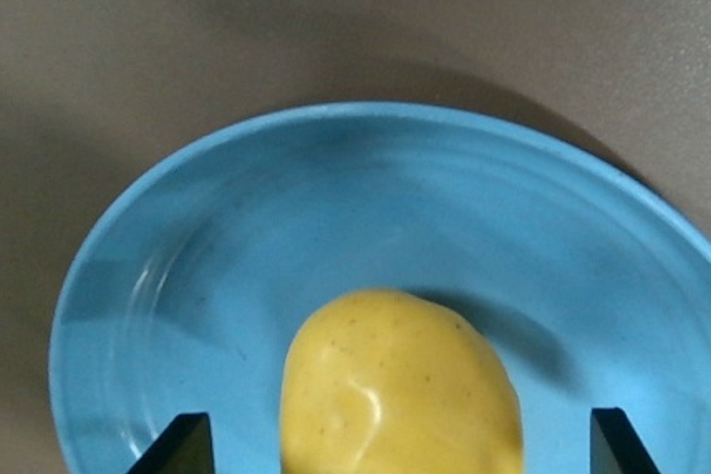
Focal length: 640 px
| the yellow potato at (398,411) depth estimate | 13.4 cm. |
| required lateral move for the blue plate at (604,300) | Right. |
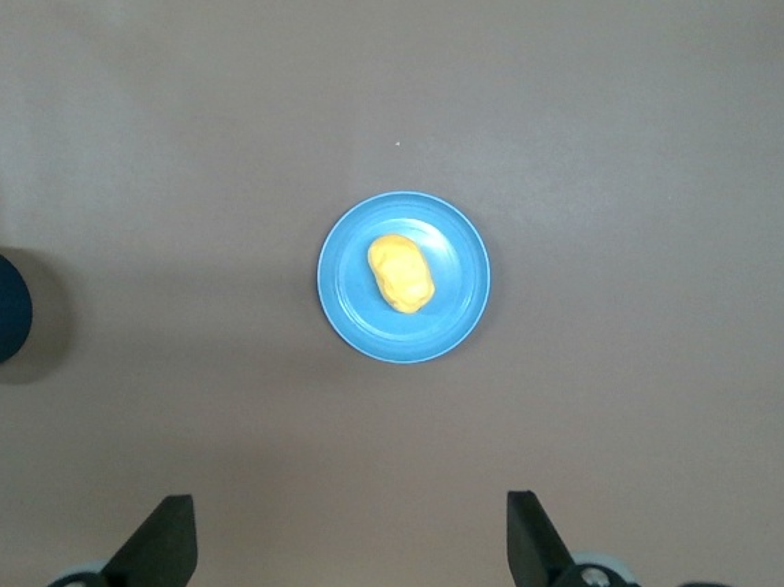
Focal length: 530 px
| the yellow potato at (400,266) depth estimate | 57.0 cm. |
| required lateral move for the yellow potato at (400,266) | Right. |
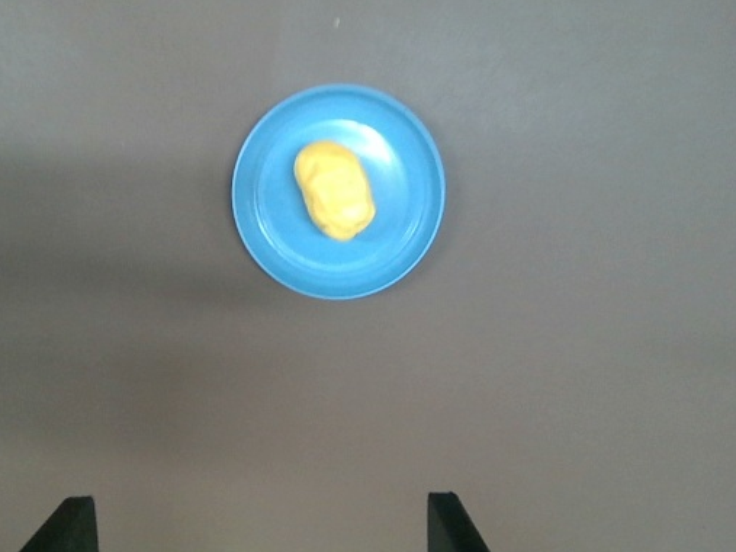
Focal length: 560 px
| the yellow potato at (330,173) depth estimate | 48.4 cm. |
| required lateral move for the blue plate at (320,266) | Right. |
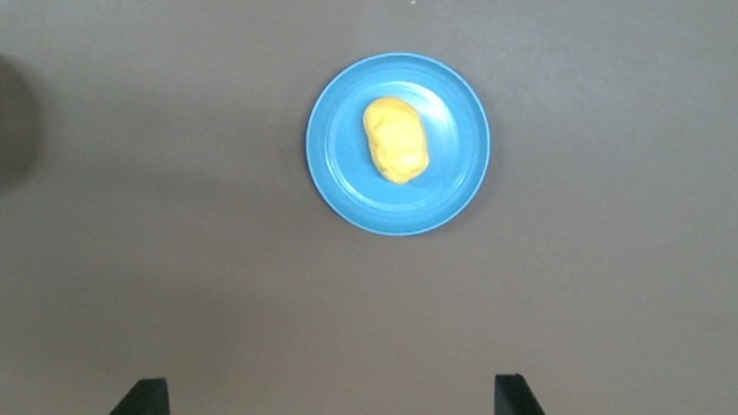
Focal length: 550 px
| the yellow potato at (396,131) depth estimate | 55.8 cm. |
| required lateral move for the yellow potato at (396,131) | Right. |
